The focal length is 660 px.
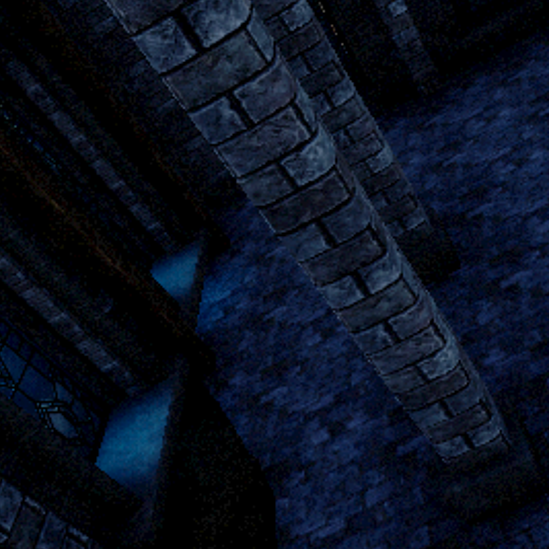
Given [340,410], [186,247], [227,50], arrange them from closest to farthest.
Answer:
[227,50]
[340,410]
[186,247]

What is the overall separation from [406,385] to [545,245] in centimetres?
344

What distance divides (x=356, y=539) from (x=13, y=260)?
422 cm

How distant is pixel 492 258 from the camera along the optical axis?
7.11 m

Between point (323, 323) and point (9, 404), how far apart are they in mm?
3579

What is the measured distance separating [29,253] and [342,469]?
145 inches

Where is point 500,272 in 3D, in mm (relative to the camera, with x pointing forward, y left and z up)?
(6859, -2498, 22)

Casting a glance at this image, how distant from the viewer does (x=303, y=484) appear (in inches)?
250

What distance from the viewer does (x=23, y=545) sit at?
5483 millimetres

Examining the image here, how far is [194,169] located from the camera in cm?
1209

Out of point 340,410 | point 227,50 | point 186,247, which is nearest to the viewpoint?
point 227,50

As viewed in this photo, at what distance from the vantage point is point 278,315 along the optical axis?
8734mm

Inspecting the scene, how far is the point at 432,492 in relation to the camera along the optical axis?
5.42 metres

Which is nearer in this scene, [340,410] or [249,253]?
[340,410]

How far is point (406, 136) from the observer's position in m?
10.5

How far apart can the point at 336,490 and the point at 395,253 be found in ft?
10.0

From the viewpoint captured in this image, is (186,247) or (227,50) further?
(186,247)

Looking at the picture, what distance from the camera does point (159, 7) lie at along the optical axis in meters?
2.98

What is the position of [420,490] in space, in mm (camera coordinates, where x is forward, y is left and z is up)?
(5507, -1279, -1841)

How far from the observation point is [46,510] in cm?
582

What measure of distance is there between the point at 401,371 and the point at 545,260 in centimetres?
328

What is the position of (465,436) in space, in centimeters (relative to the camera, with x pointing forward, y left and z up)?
(453, -138, -116)
